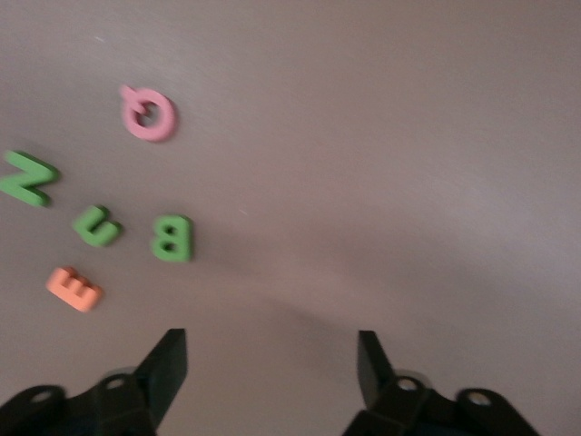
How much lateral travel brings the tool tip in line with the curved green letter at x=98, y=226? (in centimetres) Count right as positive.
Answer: -12.9
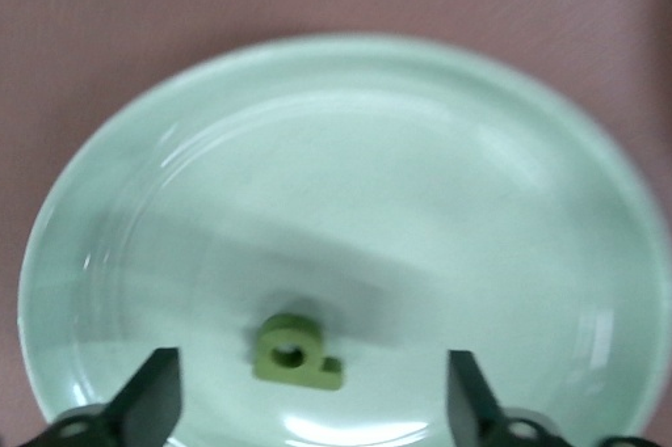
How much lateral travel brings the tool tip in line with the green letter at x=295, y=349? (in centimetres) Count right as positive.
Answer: -0.7
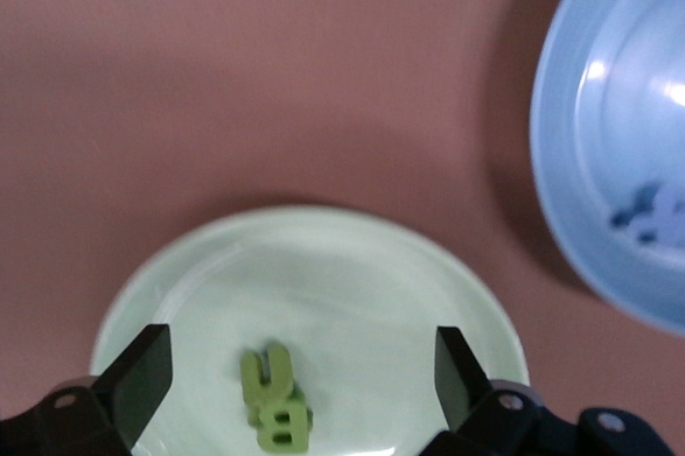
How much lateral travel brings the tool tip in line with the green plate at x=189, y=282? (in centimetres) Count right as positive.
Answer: -5.6
